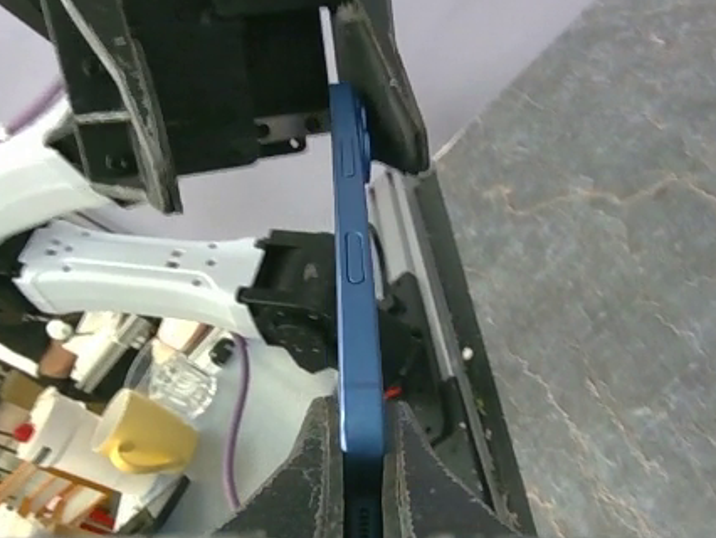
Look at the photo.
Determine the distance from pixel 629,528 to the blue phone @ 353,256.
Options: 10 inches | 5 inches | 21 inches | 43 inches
10 inches
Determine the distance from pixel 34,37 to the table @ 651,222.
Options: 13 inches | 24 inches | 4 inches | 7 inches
24 inches
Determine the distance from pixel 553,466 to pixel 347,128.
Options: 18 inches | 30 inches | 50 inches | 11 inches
11 inches
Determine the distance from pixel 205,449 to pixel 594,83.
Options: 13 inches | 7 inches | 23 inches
23 inches
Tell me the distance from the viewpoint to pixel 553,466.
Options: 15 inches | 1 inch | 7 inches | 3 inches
15 inches
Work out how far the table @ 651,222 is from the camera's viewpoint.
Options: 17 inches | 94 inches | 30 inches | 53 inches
17 inches
